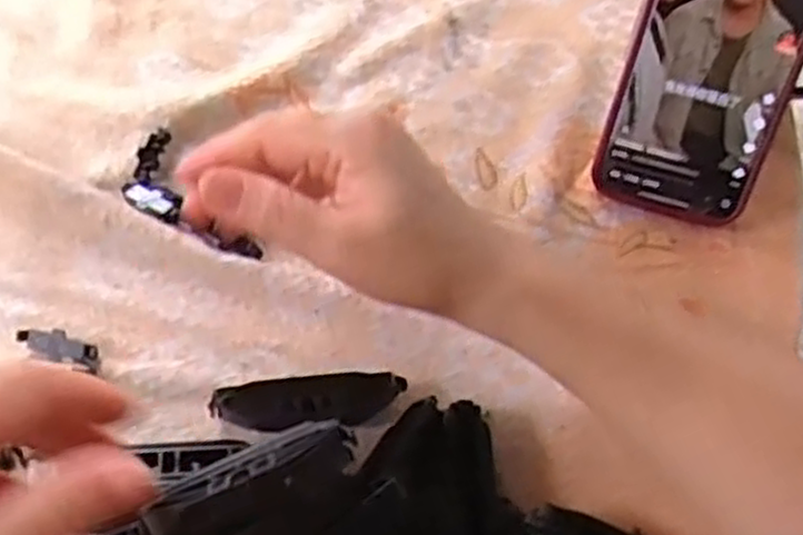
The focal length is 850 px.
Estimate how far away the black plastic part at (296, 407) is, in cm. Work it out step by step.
Endpoints: (209, 404), (406, 390)
Physical size ≈ 8.3 cm
Size in pixels = √((406 - 209)² + (404 - 390)²) = 197 px
Depth = focal length · physical size / size in pixels = 850 · 8.3 / 197 = 35.8 cm
